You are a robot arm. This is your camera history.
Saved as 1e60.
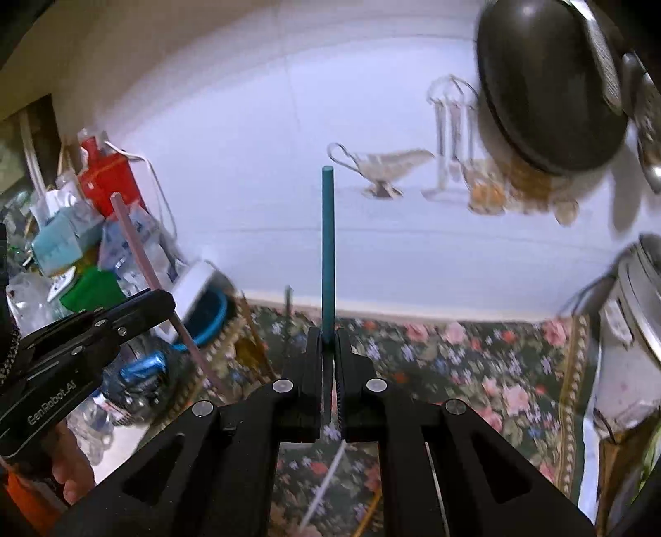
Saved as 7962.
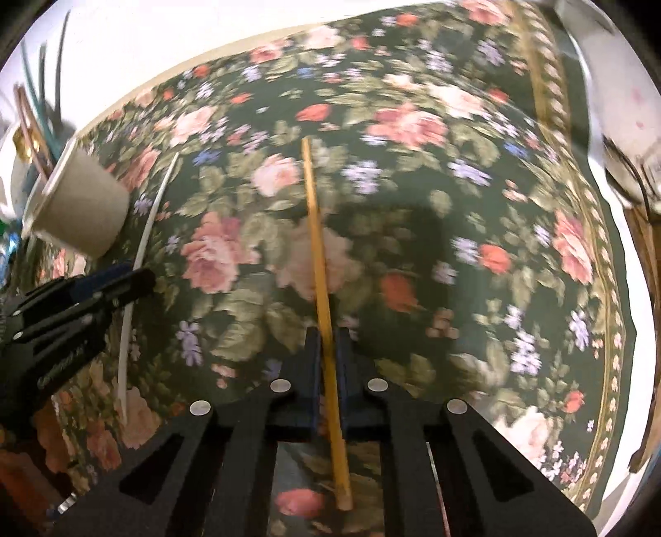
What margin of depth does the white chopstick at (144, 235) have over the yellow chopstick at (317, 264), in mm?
36 mm.
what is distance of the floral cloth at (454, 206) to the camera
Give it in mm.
133 mm.
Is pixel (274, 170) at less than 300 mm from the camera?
Yep.
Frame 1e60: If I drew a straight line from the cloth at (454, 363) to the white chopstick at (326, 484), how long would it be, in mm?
283 mm.
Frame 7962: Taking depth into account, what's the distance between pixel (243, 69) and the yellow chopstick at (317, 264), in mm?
268 mm.
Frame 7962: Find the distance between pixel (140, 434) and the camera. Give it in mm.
125 mm.
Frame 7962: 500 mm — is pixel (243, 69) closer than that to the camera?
Yep.
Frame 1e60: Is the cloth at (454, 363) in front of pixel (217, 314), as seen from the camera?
Yep.
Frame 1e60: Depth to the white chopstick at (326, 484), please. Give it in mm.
264 mm.
